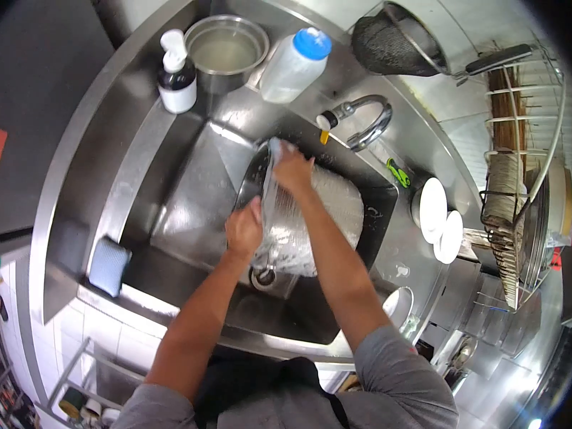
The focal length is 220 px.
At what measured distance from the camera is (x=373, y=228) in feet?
2.10

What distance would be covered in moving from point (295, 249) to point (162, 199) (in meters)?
0.49

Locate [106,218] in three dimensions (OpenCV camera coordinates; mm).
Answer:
(-356, 4, 332)

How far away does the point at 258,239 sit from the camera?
0.44 m

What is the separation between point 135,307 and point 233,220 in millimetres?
277

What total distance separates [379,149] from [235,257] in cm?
47.2

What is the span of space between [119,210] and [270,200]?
1.058ft

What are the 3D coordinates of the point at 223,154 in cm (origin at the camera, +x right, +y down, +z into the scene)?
(-22.6, -22.1, 76.4)

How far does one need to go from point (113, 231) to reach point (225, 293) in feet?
0.87

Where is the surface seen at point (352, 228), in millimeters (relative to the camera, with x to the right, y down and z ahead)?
(175, 35, 562)

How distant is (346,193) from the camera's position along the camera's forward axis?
576mm

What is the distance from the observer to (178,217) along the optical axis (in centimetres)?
72.2

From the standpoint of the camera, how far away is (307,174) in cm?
45.0

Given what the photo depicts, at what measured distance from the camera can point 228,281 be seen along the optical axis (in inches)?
15.31

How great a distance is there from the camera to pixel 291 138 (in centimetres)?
61.5

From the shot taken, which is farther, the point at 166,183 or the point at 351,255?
the point at 166,183

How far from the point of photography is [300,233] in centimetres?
50.8

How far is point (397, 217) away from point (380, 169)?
6.29 inches

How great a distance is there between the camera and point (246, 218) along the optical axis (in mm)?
429
